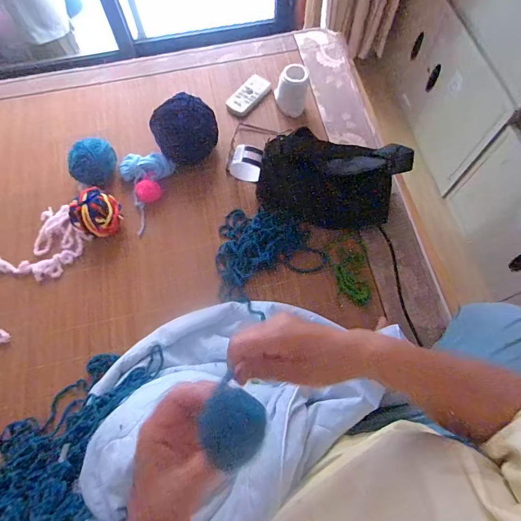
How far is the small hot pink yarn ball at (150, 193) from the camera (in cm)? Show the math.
Edges: (134, 191), (162, 191)
Real size ≈ 5.9 cm
Size in the image = 162 - 134 = 28 px
Focal length ≈ 350 px
Distance from the camera = focal length * real size / size in the image = 350 * 5.9 / 28 = 73.8 cm
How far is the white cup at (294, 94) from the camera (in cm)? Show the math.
Edges: (296, 63), (286, 116)
Real size ≈ 12.4 cm
Size in the image = sqrt((296 - 286)^2 + (116 - 63)^2) = 54 px
Distance from the camera = focal length * real size / size in the image = 350 * 12.4 / 54 = 80.4 cm
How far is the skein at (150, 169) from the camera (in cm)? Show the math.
Edges: (118, 168), (175, 167)
Real size ≈ 12.6 cm
Size in the image = sqrt((175 - 118)^2 + (168 - 167)^2) = 57 px
Distance from the camera = focal length * real size / size in the image = 350 * 12.6 / 57 = 77.4 cm
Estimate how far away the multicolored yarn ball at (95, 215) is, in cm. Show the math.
Edges: (68, 213), (121, 213)
Real size ≈ 10.8 cm
Size in the image = 121 - 68 = 53 px
Distance from the camera = focal length * real size / size in the image = 350 * 10.8 / 53 = 71.3 cm
